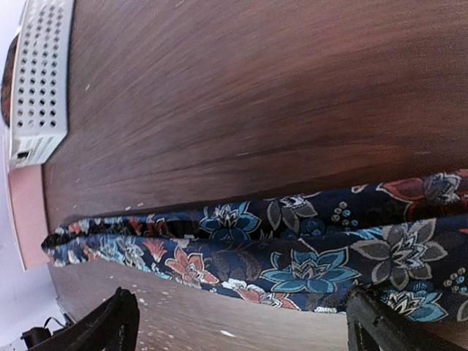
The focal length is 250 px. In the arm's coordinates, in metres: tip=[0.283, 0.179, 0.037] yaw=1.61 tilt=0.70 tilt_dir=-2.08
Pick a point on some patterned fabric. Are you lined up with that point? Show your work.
Patterned fabric: at (293, 252)
Where the gripper would land, going straight down: (261, 291)
Error right in the image ≈ 0.015 m
Error up in the image ≈ 0.022 m
Image right, in the arm's axes = (cos(yaw), sin(yaw)) = (cos(1.61), sin(1.61)) = (-0.039, 0.999)
Image up, in the arm's axes = (-sin(yaw), cos(yaw)) = (-0.999, -0.039)
Move = error right × image right + error up × image up = 0.015 × (-0.039, 0.999) + 0.022 × (-0.999, -0.039) = (-0.023, 0.014) m
Target = tip + move = (0.283, 0.179) + (-0.023, 0.014) = (0.260, 0.193) m
Distance to move = √((-0.023)² + 0.014²) = 0.027 m
Lined up (within 0.02 m)? 0.027 ≥ 0.02, so no
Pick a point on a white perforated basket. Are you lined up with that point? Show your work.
White perforated basket: at (38, 120)
Where the gripper would land, going straight down: (261, 291)
Error right in the image ≈ -0.293 m
Error up in the image ≈ 0.118 m
Image right, in the arm's axes = (cos(yaw), sin(yaw)) = (cos(1.61), sin(1.61)) = (-0.039, 0.999)
Image up, in the arm's axes = (-sin(yaw), cos(yaw)) = (-0.999, -0.039)
Move = error right × image right + error up × image up = -0.293 × (-0.039, 0.999) + 0.118 × (-0.999, -0.039) = (-0.106, -0.297) m
Target = tip + move = (0.283, 0.179) + (-0.106, -0.297) = (0.177, -0.118) m
Distance to move = √((-0.106)² + (-0.297)²) = 0.315 m
Lined up (within 0.02 m)? 0.315 ≥ 0.02, so no
